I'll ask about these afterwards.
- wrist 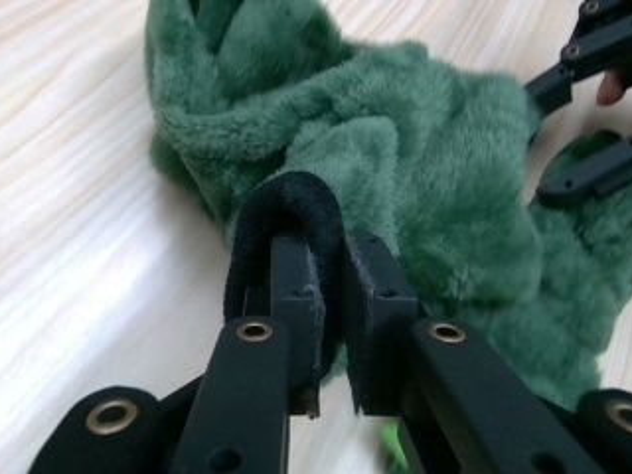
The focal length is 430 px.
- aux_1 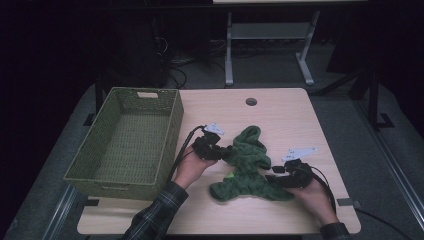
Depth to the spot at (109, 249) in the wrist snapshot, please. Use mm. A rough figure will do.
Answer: About 160 mm
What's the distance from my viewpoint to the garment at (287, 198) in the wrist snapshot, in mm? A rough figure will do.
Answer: About 91 mm
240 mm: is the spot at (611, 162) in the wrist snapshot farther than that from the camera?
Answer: No
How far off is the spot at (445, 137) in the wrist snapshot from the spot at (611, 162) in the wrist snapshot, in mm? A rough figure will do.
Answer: About 93 mm
